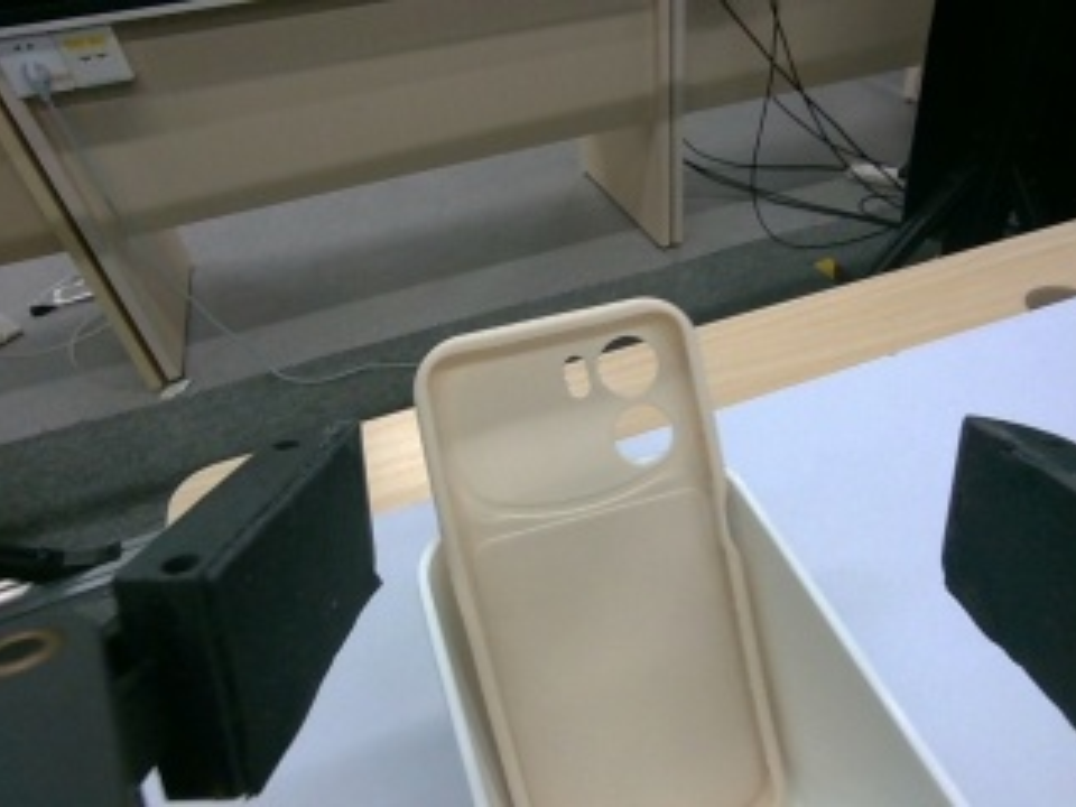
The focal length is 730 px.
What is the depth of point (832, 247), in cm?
179.6
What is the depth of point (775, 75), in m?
1.666
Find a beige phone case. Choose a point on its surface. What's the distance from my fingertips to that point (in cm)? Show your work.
Where the fingertips would meet: pixel (663, 453), depth ≈ 11.4 cm
Beige phone case: pixel (590, 553), depth ≈ 22.2 cm
Ahead = object depth − fingertip depth = 22.2 − 11.4 = 10.8 cm
Right of the fingertips ≈ -1.3 cm
Down from the fingertips ≈ 3.7 cm
Straight-line distance = √(ahead² + right² + down²) = √(10.8² + (-1.3)² + 3.7²) = 11.5 cm
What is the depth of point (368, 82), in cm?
146.6
